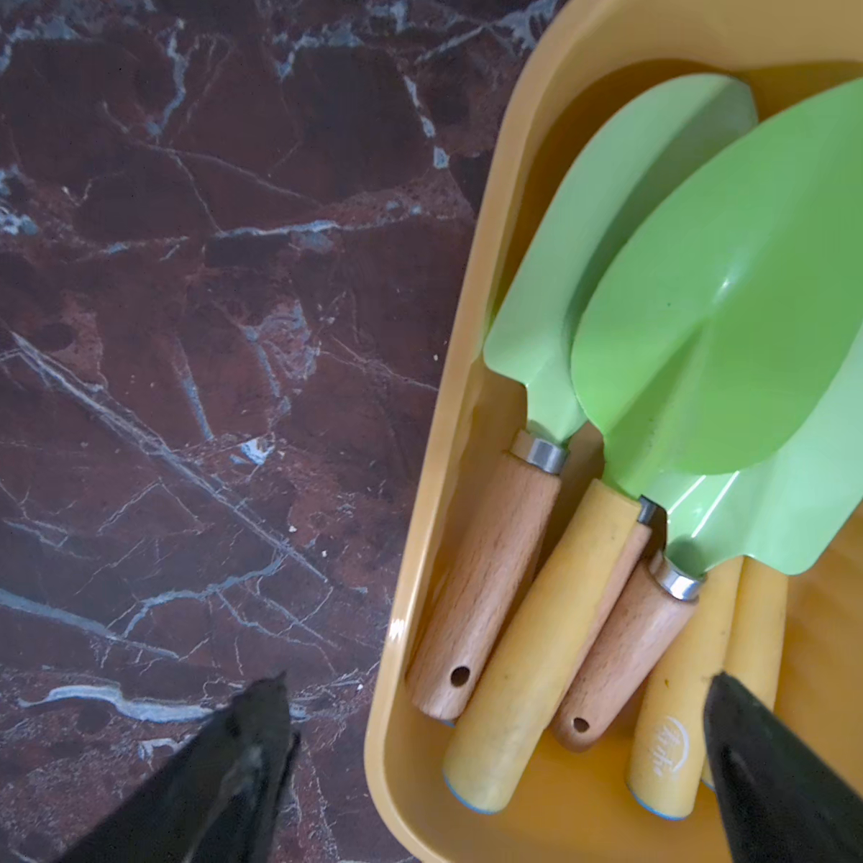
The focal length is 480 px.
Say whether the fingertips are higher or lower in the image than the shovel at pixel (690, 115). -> lower
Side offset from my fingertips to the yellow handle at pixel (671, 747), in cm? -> 6.2 cm right
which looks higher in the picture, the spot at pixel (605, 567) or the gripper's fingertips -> the spot at pixel (605, 567)
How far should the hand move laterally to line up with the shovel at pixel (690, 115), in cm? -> 5.0 cm right
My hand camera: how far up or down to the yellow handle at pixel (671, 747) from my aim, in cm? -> 8.2 cm down
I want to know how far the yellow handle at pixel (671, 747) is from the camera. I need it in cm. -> 16.9 cm
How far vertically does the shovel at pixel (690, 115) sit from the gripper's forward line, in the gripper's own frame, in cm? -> 9.9 cm up
